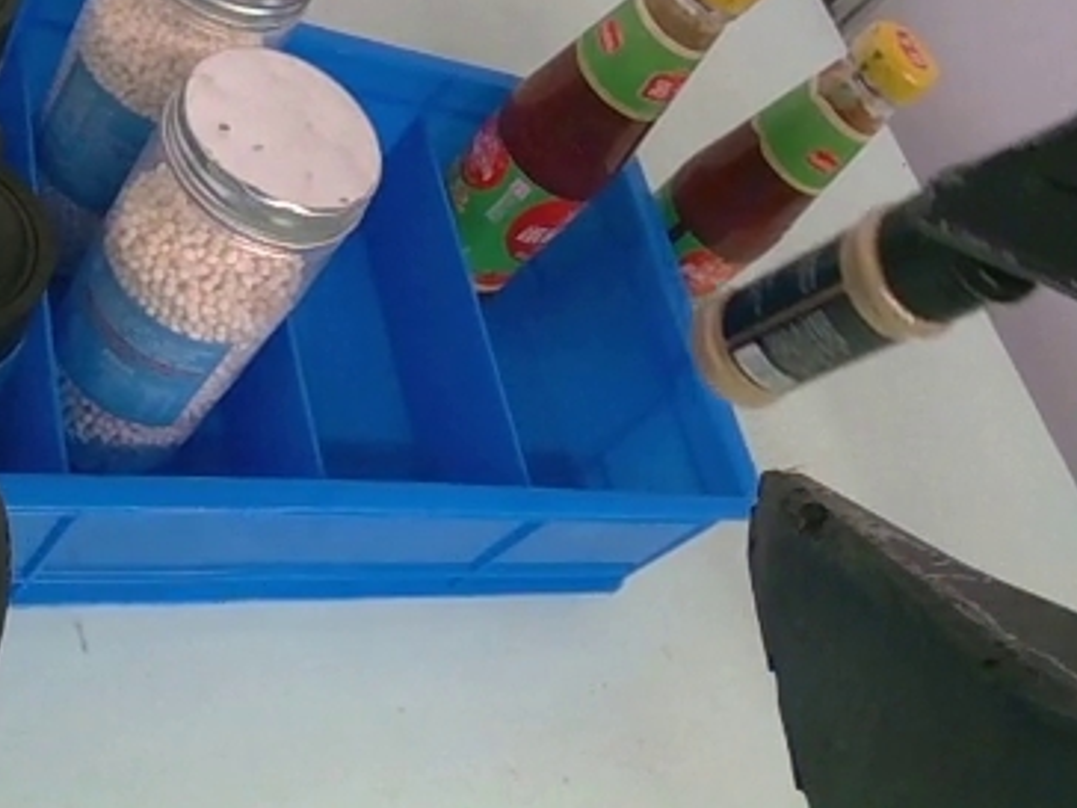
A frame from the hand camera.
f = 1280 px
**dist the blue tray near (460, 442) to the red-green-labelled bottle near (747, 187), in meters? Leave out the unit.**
0.162

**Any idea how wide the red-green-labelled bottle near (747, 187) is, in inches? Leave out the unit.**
1.6

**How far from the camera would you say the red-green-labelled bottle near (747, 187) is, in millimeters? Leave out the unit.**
518

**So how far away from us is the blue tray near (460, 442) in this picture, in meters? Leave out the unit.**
0.475

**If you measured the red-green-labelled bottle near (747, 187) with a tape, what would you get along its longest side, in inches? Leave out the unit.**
4.8

